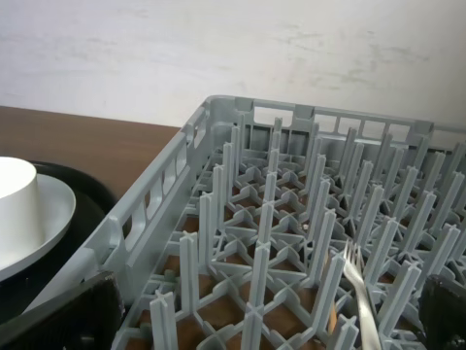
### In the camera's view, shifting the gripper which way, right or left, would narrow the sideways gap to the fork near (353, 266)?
right

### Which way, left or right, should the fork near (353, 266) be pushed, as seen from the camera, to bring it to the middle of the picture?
left

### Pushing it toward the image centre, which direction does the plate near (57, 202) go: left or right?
right

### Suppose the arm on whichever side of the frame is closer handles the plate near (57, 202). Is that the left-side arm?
yes

